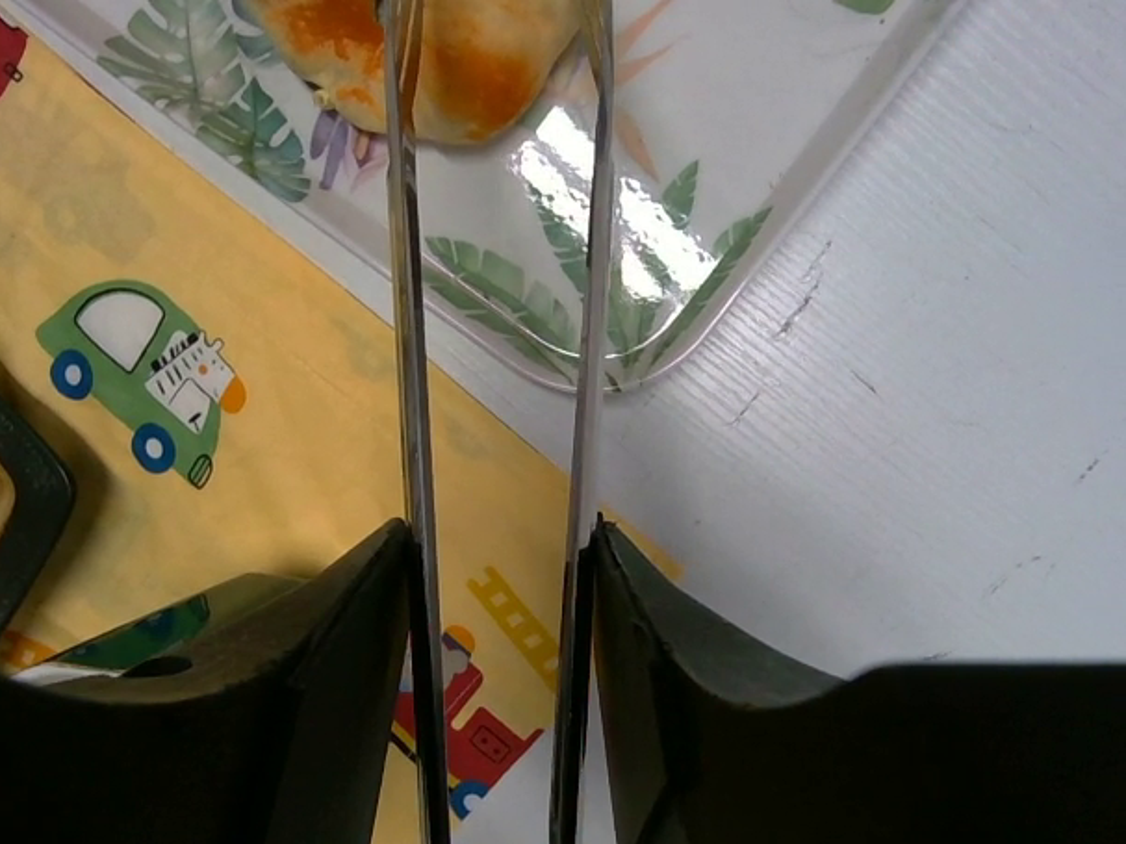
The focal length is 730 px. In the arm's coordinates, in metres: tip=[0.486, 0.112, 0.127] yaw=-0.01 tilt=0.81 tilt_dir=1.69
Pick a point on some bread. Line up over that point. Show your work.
Bread: at (488, 51)
Where the gripper would land: (556, 477)
Error right in the picture ≈ -0.016 m
Error up in the picture ≈ 0.127 m
Picture right, in the arm's axes = (cos(yaw), sin(yaw)) = (cos(-0.01), sin(-0.01)) = (1.000, -0.010)
Picture up, in the arm's axes = (-sin(yaw), cos(yaw)) = (0.010, 1.000)
Move = error right × picture right + error up × picture up = -0.016 × (1.000, -0.010) + 0.127 × (0.010, 1.000) = (-0.015, 0.127) m
New position = tip + move = (0.486, 0.112) + (-0.015, 0.127) = (0.471, 0.239) m
Distance to move = √((-0.015)² + 0.127²) = 0.128 m
Lined up before moving (within 0.02 m)? 0.128 ≥ 0.02, so no
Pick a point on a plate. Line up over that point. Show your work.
Plate: at (6, 490)
Where the gripper would land: (556, 477)
Error right in the picture ≈ -0.211 m
Error up in the picture ≈ -0.010 m
Picture right, in the arm's axes = (cos(yaw), sin(yaw)) = (cos(-0.01), sin(-0.01)) = (1.000, -0.010)
Picture up, in the arm's axes = (-sin(yaw), cos(yaw)) = (0.010, 1.000)
Move = error right × picture right + error up × picture up = -0.211 × (1.000, -0.010) + (-0.010) × (0.010, 1.000) = (-0.211, -0.008) m
New position = tip + move = (0.486, 0.112) + (-0.211, -0.008) = (0.275, 0.104) m
Distance to move = √((-0.211)² + (-0.008)²) = 0.211 m
Lined up before moving (within 0.02 m)? 0.211 ≥ 0.02, so no
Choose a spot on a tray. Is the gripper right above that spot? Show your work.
Tray: at (748, 97)
Where the gripper would land: (556, 477)
Error right in the picture ≈ 0.061 m
Error up in the picture ≈ 0.123 m
Picture right, in the arm's axes = (cos(yaw), sin(yaw)) = (cos(-0.01), sin(-0.01)) = (1.000, -0.010)
Picture up, in the arm's axes = (-sin(yaw), cos(yaw)) = (0.010, 1.000)
Move = error right × picture right + error up × picture up = 0.061 × (1.000, -0.010) + 0.123 × (0.010, 1.000) = (0.062, 0.122) m
New position = tip + move = (0.486, 0.112) + (0.062, 0.122) = (0.548, 0.234) m
Distance to move = √(0.062² + 0.122²) = 0.137 m
Lined up (within 0.02 m)? 0.137 ≥ 0.02, so no
